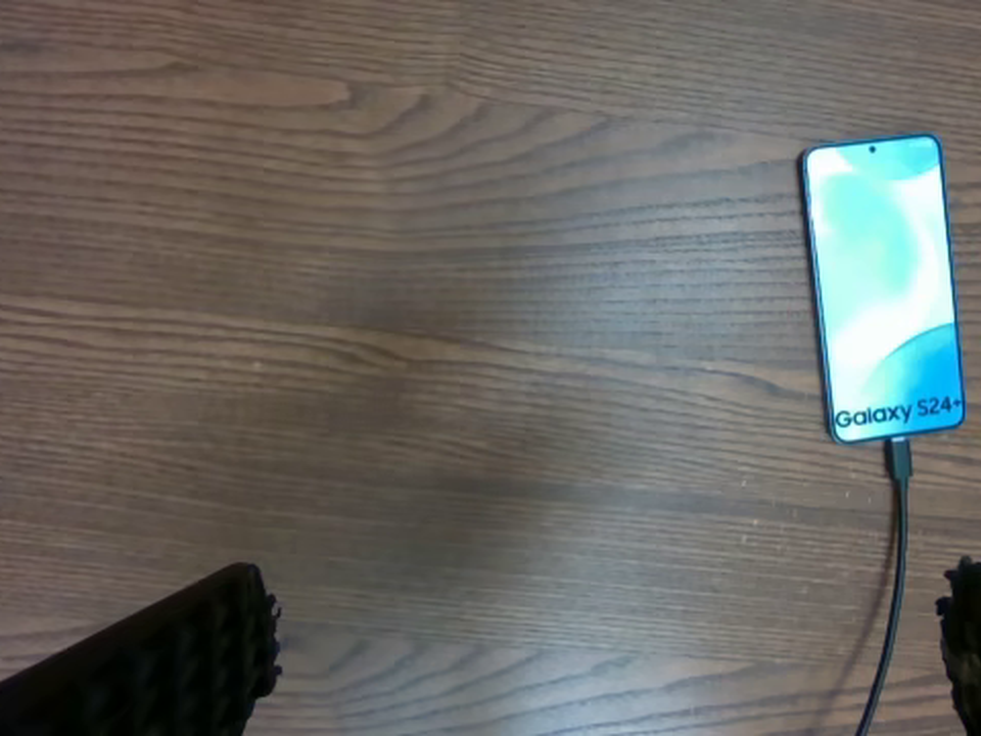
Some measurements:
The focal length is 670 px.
width across the slim light-blue-screened smartphone: 7 cm.
approx. length of the slim light-blue-screened smartphone: 15 cm.
the slim light-blue-screened smartphone observed depth: 34 cm.
